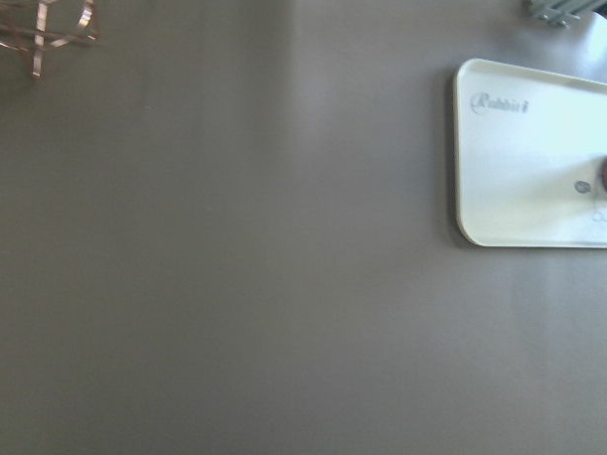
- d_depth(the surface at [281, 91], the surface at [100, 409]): 0.095 metres
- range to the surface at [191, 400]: 0.392 metres
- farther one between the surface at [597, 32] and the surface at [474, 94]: The surface at [597, 32]
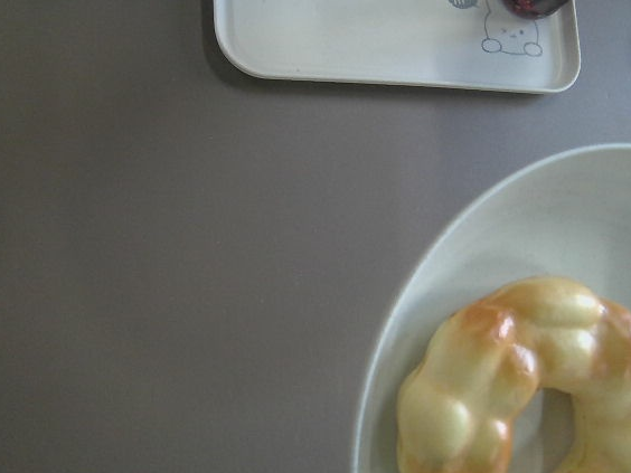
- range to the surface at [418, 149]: 0.394 metres
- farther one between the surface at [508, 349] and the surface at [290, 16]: The surface at [290, 16]
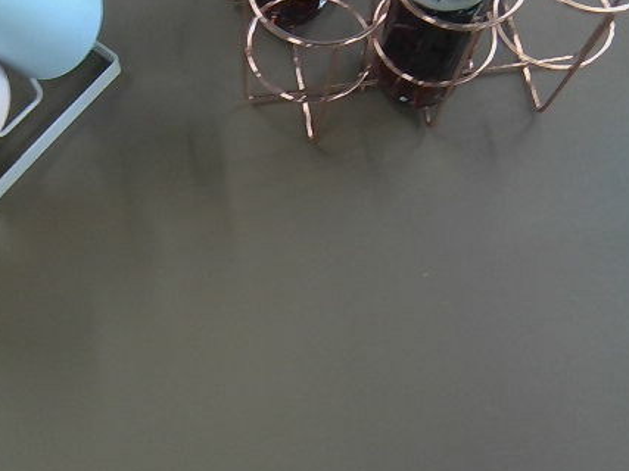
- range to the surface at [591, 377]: 0.451 metres
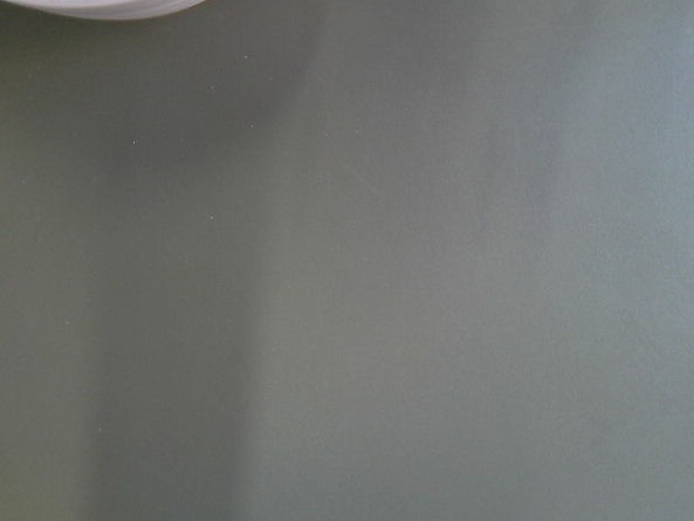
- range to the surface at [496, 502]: 0.319 metres
